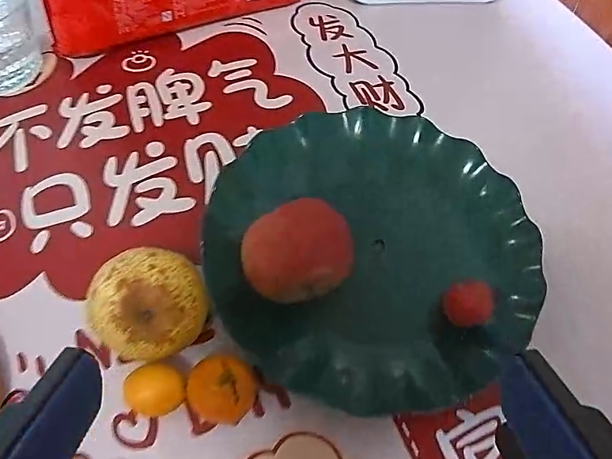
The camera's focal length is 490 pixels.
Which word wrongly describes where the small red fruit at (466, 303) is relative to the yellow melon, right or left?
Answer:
left
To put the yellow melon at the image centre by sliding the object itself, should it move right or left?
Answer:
right
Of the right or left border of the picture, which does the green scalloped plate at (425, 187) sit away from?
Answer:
left
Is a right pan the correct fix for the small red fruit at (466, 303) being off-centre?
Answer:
yes
